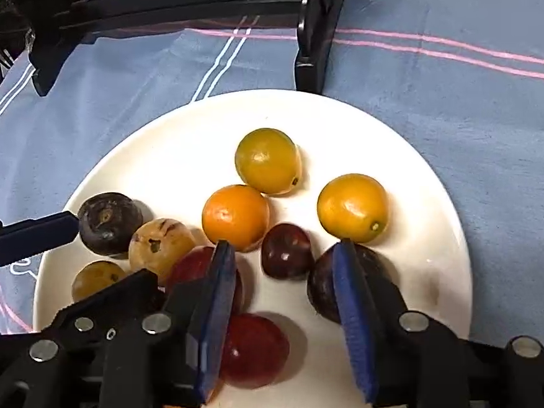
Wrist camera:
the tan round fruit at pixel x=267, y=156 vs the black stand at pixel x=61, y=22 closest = the tan round fruit
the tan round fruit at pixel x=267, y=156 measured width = 1.5 inches
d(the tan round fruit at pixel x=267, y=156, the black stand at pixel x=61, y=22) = 14.4 inches
